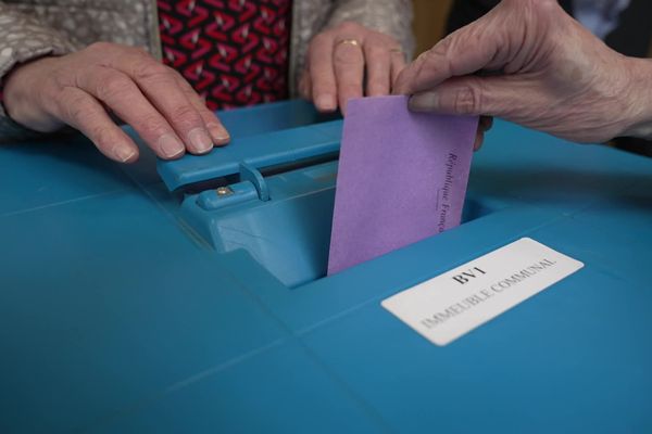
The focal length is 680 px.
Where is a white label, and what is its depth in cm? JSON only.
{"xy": [479, 290], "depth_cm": 38.9}
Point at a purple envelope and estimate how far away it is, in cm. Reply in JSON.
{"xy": [396, 178], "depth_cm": 44.4}
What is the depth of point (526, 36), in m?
0.415
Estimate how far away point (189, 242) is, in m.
0.428
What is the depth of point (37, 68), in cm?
55.0
